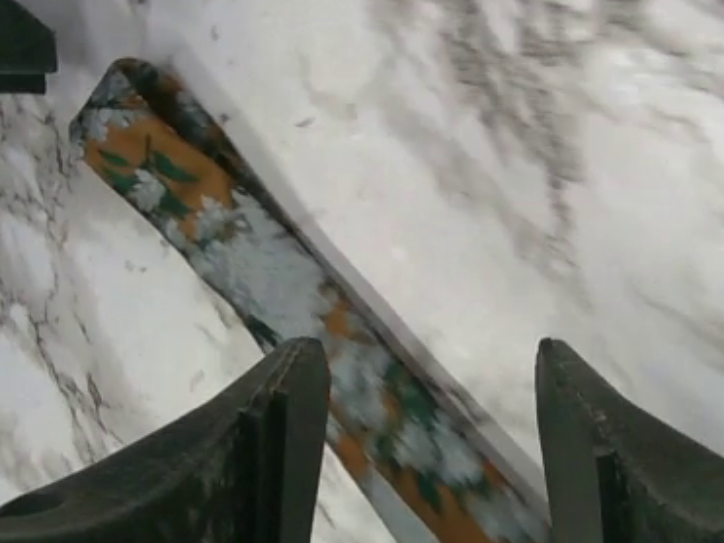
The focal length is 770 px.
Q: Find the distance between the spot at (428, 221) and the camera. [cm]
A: 25.0 cm.
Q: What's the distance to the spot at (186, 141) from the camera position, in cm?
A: 26.8 cm.
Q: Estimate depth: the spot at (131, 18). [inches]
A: 12.4 in.
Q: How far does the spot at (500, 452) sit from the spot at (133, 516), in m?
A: 0.182 m.
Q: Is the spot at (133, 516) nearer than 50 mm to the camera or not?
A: No.
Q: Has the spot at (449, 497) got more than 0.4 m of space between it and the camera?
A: No.
